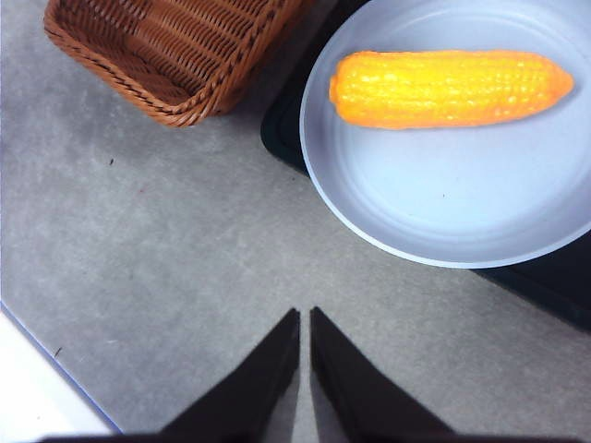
**Question:** Quick question, how long is the corn located at (452,88)? (Unit: cm) Use a full sentence.
**Answer:** The overall length of the corn located at (452,88) works out to 14.5 centimeters.

**Question:** Hey, how wide's the corn located at (452,88)? (Unit: cm) Use a full sentence.
**Answer:** A grasp on the corn located at (452,88) requires a jaw opening of about 4.5 centimeters.

**Question:** Depth-wise, the basket located at (176,55) or the plate located at (443,217): which comes first? Use a full sentence.
**Answer:** For the basket located at (176,55) versus the plate located at (443,217), closer to the camera is the plate.

**Question:** Tell me how far into the scene the corn located at (452,88) sits, measured from the camera. (Unit: cm) Use a full sentence.
**Answer:** From the viewpoint of this photo, the corn located at (452,88) is 24.9 centimeters away.

